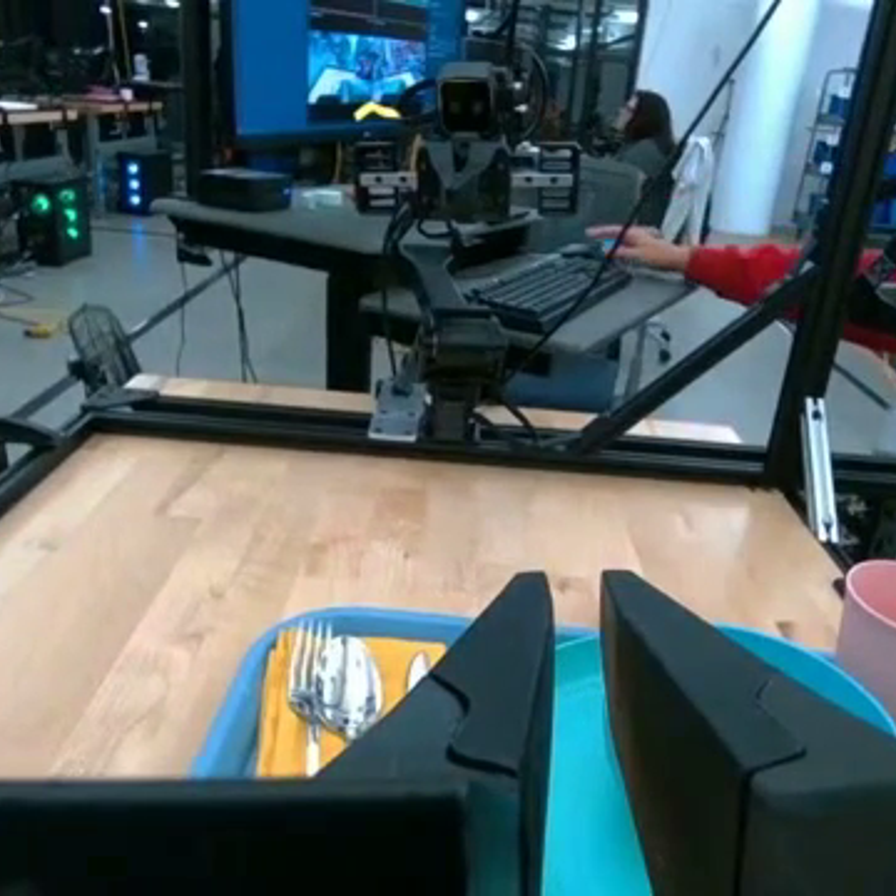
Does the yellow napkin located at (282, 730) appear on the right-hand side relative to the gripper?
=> No
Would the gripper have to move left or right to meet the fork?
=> left
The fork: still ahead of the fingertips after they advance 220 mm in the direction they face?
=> Yes
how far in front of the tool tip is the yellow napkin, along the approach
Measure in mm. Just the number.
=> 273
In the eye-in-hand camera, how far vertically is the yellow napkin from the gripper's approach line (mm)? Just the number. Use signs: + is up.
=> -242
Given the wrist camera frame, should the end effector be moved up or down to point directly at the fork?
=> down
